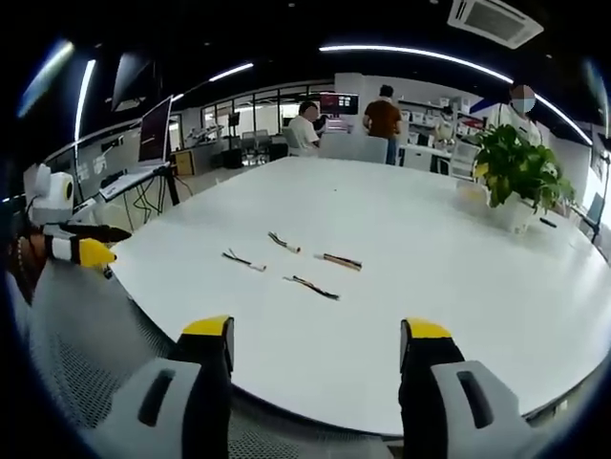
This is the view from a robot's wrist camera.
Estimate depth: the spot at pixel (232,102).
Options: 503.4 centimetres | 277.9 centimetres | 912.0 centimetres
503.4 centimetres
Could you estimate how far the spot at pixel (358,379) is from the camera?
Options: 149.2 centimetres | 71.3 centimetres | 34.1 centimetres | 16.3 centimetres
16.3 centimetres
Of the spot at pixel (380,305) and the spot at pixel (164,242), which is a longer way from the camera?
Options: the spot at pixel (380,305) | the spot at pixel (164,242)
the spot at pixel (164,242)
